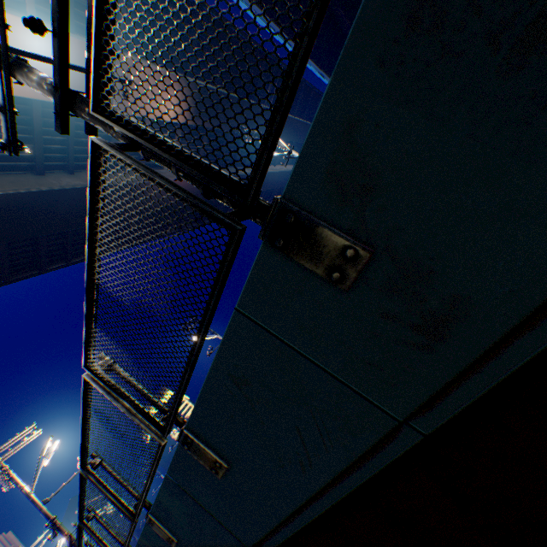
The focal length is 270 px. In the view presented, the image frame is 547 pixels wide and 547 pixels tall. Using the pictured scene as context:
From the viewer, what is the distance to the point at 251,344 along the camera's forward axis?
1.95m

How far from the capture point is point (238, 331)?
1.97 metres

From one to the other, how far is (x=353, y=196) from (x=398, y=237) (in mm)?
290

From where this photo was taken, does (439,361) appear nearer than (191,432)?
Yes

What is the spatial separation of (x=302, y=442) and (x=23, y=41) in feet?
42.7

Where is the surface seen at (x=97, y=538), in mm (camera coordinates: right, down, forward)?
(-3431, 5142, 5316)

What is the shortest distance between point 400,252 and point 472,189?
0.37 m

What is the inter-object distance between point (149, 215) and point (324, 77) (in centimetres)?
3104

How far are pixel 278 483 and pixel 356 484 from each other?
74cm

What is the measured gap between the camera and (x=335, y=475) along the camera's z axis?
2.05m

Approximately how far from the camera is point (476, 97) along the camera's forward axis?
102cm

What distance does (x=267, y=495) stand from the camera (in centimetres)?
253

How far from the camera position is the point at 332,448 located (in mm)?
1966

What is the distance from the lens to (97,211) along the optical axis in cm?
200

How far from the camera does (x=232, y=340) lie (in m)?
2.02

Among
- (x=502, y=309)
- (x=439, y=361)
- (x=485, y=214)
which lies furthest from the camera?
(x=439, y=361)

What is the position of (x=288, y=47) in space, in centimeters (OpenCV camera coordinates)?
(148, -2241, 2711)

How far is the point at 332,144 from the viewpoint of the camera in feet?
4.21

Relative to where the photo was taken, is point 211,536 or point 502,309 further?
point 211,536

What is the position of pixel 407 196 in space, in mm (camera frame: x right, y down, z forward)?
(598, -346, 1223)

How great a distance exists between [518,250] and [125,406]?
3446mm

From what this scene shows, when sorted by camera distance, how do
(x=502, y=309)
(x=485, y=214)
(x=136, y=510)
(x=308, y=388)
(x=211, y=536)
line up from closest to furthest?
1. (x=485, y=214)
2. (x=502, y=309)
3. (x=308, y=388)
4. (x=211, y=536)
5. (x=136, y=510)

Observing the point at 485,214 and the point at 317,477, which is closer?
the point at 485,214
